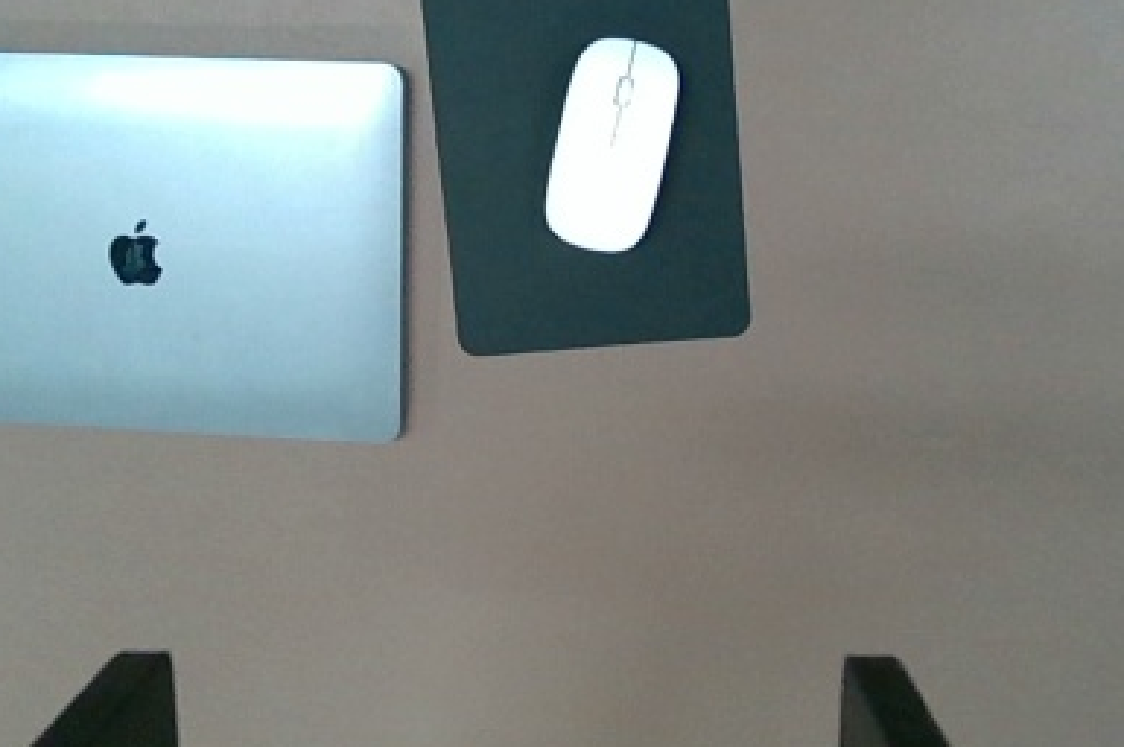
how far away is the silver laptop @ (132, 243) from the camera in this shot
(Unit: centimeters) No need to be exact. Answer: 63cm.
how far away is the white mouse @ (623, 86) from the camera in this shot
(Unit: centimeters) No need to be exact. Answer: 59cm.
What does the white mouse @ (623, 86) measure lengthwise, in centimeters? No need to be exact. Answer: 11cm.
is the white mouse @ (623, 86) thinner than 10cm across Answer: Yes.
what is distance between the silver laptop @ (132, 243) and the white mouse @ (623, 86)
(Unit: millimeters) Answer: 288mm.
